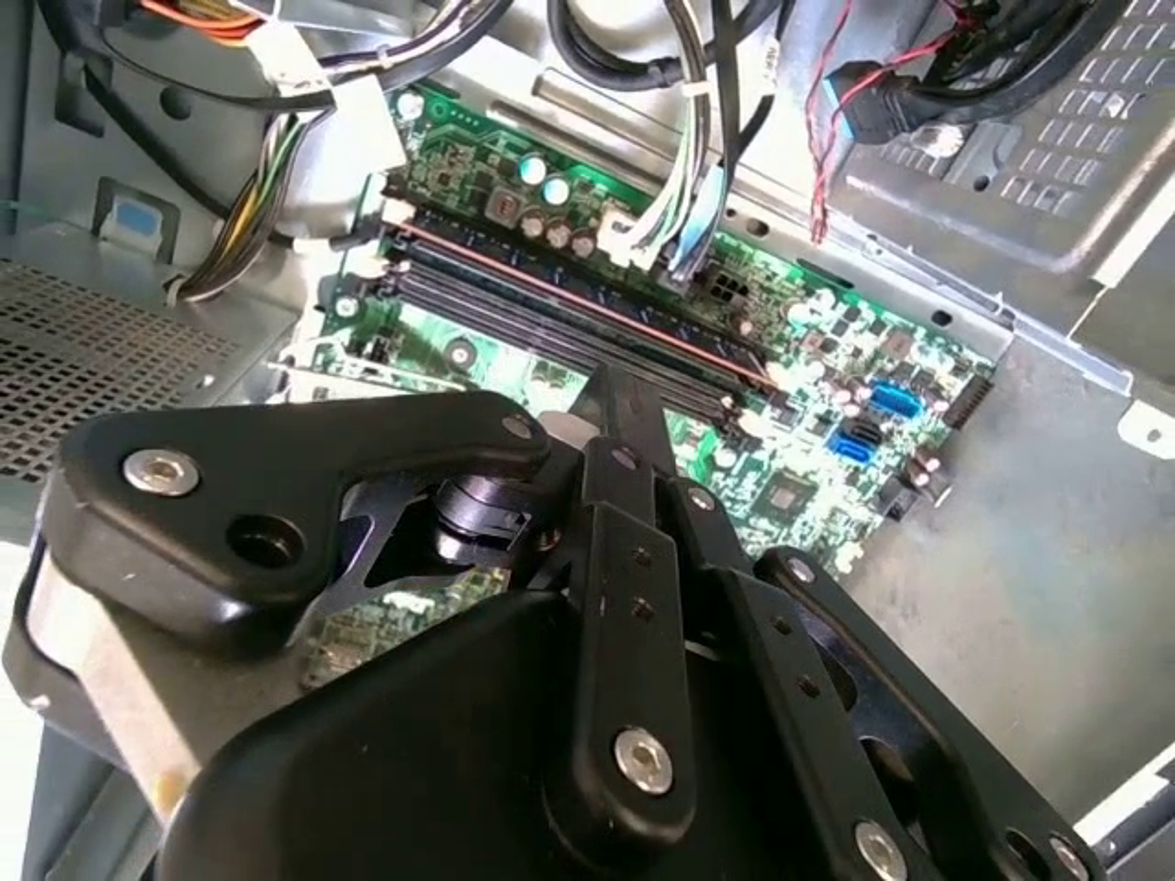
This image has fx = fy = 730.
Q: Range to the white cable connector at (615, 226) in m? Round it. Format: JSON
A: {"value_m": 0.23}
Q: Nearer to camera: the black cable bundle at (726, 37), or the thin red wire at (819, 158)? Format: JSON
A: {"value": "black cable bundle"}
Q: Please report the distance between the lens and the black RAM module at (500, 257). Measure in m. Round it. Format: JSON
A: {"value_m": 0.23}
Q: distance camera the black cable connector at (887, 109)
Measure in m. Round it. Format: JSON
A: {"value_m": 0.20}
